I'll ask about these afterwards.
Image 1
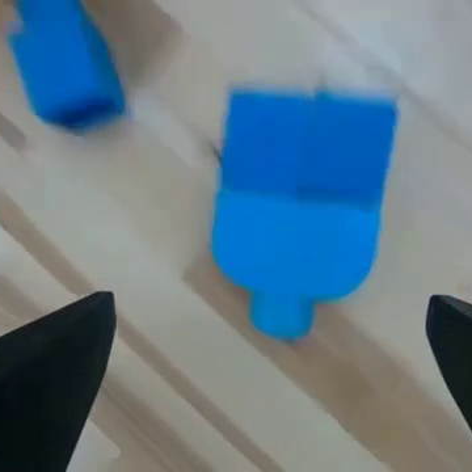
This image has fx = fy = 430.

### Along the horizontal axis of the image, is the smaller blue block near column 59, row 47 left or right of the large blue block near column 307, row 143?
Left.

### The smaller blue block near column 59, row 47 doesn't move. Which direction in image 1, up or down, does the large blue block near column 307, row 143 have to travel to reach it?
Up.

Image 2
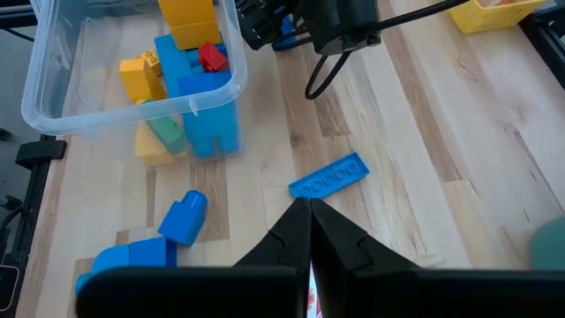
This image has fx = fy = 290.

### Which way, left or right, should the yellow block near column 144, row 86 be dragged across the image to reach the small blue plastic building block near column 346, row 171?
Right.

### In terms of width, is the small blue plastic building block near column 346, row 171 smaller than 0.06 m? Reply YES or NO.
YES.

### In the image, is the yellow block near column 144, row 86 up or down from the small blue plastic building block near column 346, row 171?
Up.

